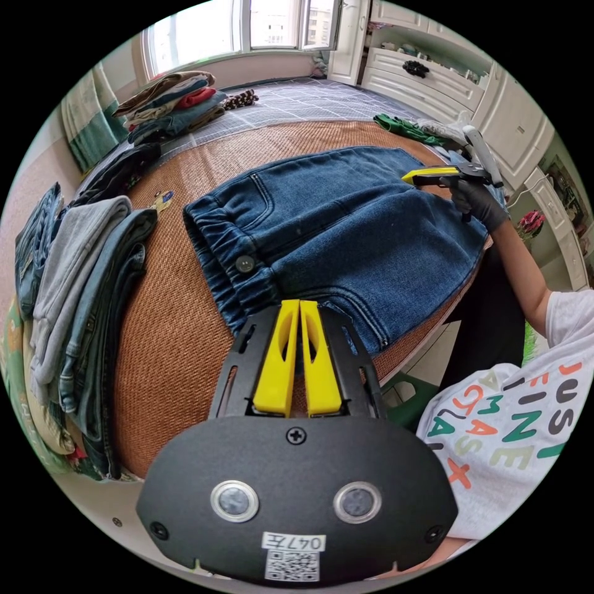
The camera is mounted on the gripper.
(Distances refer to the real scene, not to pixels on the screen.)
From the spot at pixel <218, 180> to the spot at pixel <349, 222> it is 13.6 in.
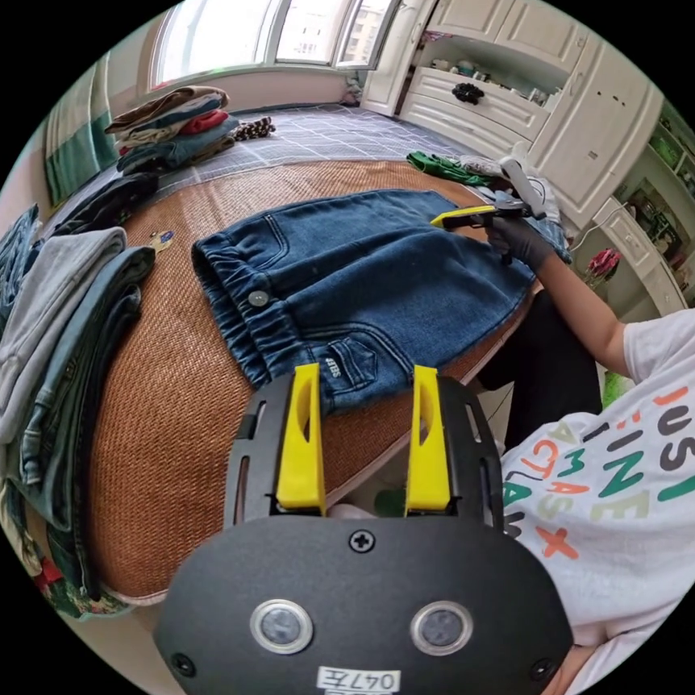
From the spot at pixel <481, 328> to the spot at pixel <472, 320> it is 0.9 in.
